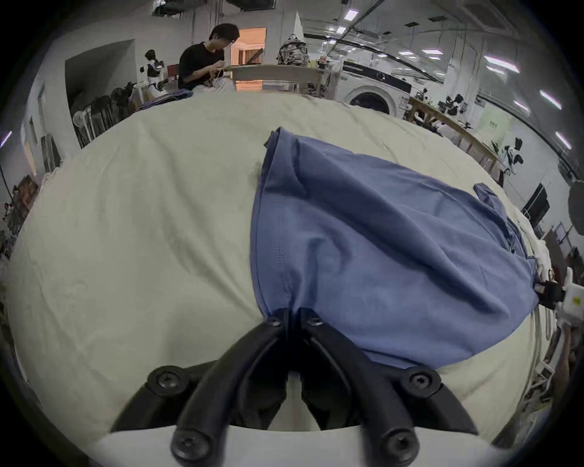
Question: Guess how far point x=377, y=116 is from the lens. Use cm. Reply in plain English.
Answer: Seen from the camera, point x=377, y=116 lies at a depth of 49.3 cm.

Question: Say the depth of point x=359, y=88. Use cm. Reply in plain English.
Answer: Along the camera's viewing axis, point x=359, y=88 is 93.7 cm out.

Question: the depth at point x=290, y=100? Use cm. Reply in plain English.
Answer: The estimated depth of point x=290, y=100 from the camera is 45.6 cm.

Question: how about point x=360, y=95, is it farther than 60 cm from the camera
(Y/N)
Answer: Y

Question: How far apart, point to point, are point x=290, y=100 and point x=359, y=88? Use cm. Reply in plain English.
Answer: The 3D distance between point x=290, y=100 and point x=359, y=88 comes to 96.0 cm.

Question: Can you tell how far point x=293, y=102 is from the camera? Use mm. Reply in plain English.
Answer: The camera sees point x=293, y=102 at a depth of 444 mm.

